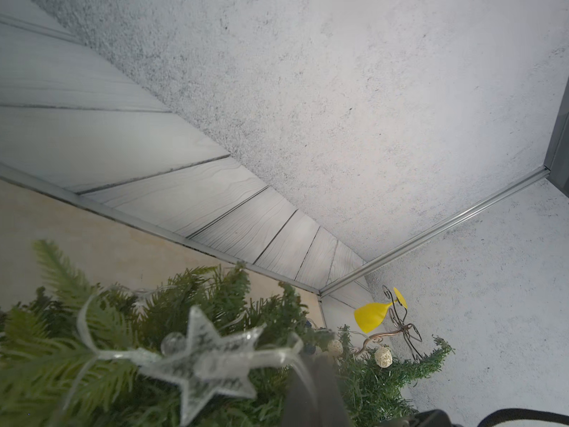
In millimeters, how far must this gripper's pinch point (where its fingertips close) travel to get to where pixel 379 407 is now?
378

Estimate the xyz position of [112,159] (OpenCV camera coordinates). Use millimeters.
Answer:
(-301, -88, 459)

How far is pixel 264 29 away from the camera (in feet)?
1.216

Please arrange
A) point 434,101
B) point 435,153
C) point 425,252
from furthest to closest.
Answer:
1. point 425,252
2. point 435,153
3. point 434,101

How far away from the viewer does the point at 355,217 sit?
2.485 ft

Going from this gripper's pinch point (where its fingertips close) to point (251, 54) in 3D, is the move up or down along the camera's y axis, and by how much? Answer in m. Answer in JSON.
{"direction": "up", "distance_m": 0.286}

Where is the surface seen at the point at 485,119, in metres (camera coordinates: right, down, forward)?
(0.500, -0.218, 0.558)

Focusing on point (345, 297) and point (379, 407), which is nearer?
point (379, 407)

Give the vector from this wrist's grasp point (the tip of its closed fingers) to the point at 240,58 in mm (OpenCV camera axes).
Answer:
(-74, -280, 300)

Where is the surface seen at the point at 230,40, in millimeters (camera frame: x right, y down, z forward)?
(-76, -237, 373)

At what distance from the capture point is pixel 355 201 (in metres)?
0.699

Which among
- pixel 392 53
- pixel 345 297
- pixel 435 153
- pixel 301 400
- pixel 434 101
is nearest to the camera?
pixel 301 400

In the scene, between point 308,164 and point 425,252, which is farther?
point 425,252

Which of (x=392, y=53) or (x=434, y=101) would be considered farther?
(x=434, y=101)

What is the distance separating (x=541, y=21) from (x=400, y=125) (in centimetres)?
27.9

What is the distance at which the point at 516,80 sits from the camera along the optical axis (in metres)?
0.492

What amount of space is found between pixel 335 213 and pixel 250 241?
0.891ft

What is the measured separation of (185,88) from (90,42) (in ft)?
0.373

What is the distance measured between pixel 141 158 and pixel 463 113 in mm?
697

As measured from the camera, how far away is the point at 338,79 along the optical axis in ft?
1.439

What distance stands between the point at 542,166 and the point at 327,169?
2.537 ft

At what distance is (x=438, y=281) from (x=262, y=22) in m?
0.906

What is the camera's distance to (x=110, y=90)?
38.9 centimetres

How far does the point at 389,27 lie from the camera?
15.39 inches

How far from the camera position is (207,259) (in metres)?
0.658

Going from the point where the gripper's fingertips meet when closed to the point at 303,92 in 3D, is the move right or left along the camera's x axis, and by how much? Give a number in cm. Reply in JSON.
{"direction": "right", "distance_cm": 2.8}

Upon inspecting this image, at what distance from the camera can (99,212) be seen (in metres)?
0.506
